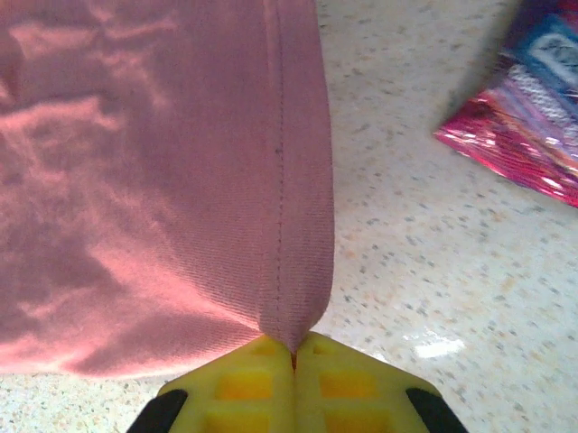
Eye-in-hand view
Query: Give the depth of point (498, 268) relative to the camera. In mm, please. No need to be exact. Tell me briefly.
Result: 168mm, roughly.
Query: What's the distance from my viewpoint to point (99, 298) (mm)? No need to be exact. Tell me briefly.
Result: About 190mm.
Query: Please determine whether point (97, 253) is closer to the camera than point (216, 399). Yes or no?
Result: no
Query: What distance is point (73, 188) from the camera at (mm)? No need to be exact. Answer in a sentence.
Result: The depth is 191mm.
